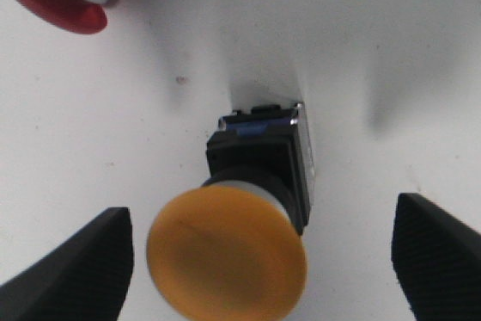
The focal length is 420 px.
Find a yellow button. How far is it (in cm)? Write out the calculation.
Pixel: (226, 256)
Edge pixels: (169, 202), (283, 317)
Apparent size = sqrt((283 - 169)**2 + (317 - 202)**2) = 162 px
Real size ~ 3.8 cm
Distance = focal length * real size / apparent size = 420 * 3.8 / 162 = 9.9 cm
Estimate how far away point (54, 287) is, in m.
0.07
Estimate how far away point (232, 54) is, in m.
0.17
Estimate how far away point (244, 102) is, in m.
0.17
